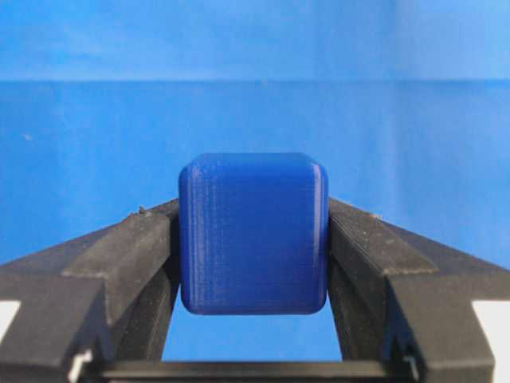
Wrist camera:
Input: I need the width of the block at <253, 209>. Answer in mm.
Output: 38 mm
Input: What's the distance to the block at <253, 209> from the camera position? Answer in mm.
Output: 129 mm
